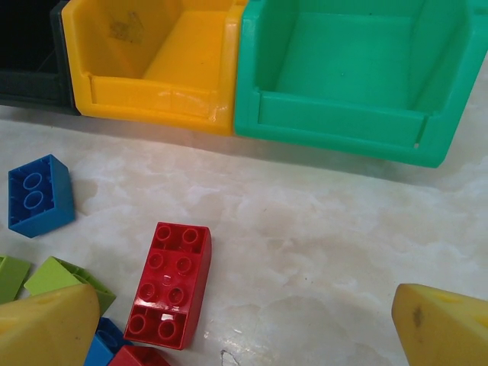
Prompt: Should the camera pan left to bring the orange-yellow bin at x=152, y=61 to the centre of the shot?
Response: Yes

Prompt: If the hand sits mid-frame, which side of it, right or left, has less room to spare because of the green bin at x=351, y=84?
Response: Right

